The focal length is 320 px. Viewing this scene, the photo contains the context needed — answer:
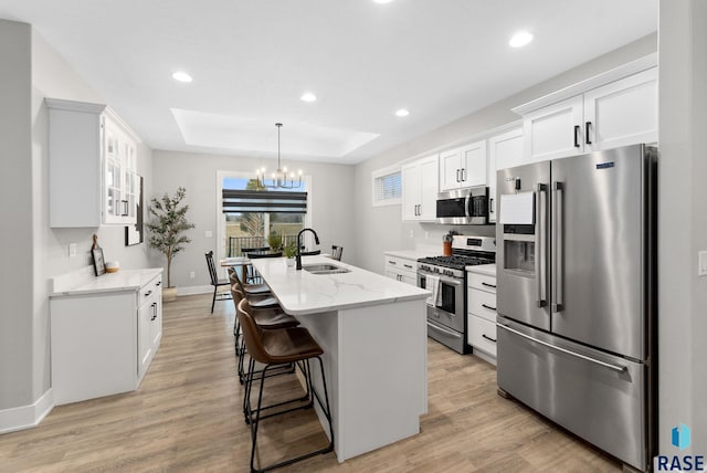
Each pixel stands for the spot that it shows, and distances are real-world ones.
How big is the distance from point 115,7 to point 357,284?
2.44 m

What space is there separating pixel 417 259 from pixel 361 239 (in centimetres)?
317

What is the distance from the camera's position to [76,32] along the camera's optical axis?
2365 mm

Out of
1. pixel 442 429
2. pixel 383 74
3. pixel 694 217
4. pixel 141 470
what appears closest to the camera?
pixel 694 217

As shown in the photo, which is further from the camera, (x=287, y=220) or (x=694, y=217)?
(x=287, y=220)

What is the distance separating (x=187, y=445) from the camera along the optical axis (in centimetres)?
200

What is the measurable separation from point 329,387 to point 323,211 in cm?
547

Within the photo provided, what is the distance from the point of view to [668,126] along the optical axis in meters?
1.59

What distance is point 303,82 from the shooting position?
323cm

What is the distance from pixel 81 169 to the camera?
8.36ft

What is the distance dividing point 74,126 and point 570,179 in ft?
11.9

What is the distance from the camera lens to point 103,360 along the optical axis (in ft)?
8.44

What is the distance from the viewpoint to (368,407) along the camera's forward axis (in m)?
1.92

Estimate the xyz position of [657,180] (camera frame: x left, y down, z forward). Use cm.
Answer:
(-159, -29, 168)

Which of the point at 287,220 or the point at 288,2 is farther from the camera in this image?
the point at 287,220

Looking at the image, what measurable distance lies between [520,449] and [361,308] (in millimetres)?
1310

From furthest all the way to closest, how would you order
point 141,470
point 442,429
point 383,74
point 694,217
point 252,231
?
1. point 252,231
2. point 383,74
3. point 442,429
4. point 141,470
5. point 694,217

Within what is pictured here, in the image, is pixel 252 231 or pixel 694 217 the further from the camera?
pixel 252 231

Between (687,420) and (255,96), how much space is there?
4161mm

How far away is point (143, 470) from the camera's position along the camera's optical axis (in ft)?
5.90

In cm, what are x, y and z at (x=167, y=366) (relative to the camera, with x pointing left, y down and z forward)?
(181, 126, 312)

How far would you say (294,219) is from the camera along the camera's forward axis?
718 centimetres

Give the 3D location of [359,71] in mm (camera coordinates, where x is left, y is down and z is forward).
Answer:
(-57, -1541, 3000)
